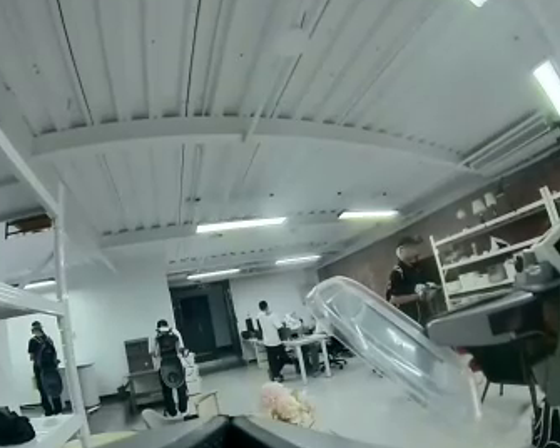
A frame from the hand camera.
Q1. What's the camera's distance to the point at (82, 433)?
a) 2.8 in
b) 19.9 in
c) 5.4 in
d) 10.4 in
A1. b

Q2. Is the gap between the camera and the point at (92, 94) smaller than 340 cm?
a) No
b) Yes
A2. b

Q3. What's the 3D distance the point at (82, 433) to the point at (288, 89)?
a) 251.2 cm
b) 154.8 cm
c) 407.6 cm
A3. a

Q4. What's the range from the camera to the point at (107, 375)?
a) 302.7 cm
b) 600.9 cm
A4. a

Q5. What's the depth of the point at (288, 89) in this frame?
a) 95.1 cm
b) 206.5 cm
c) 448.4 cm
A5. b

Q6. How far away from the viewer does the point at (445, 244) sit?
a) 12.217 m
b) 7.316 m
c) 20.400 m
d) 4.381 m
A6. d

